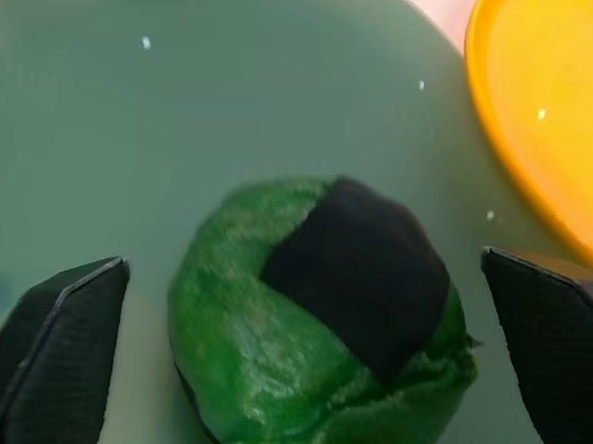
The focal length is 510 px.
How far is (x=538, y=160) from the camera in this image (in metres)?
0.175

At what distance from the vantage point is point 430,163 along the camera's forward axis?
0.171 m

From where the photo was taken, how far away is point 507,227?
16.3 cm

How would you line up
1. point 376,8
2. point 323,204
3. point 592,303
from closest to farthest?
point 592,303, point 323,204, point 376,8

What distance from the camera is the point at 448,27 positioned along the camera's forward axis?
8.29 inches

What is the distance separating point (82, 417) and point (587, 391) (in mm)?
73

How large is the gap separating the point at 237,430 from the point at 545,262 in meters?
0.059

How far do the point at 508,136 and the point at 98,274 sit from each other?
0.474ft

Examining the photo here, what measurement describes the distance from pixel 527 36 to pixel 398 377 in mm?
176

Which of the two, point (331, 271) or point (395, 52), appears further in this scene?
point (395, 52)

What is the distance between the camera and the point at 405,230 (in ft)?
0.315

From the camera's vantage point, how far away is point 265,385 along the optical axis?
0.082 meters

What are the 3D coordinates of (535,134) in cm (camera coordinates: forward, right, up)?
(18.2, 8.2, 3.0)

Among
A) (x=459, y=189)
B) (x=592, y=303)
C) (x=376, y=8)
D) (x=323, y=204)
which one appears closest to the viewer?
(x=592, y=303)

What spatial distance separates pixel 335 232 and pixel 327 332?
18mm

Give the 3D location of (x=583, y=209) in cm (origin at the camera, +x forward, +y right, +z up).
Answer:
(16.6, 8.9, 0.4)

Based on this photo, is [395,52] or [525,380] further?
[395,52]

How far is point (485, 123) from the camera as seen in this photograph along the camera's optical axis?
0.571 ft

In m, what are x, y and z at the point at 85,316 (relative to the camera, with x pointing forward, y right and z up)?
(0.077, -0.033, -0.015)

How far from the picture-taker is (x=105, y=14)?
0.608 ft

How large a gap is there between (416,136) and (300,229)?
0.099 metres

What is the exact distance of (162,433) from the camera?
10.0 cm
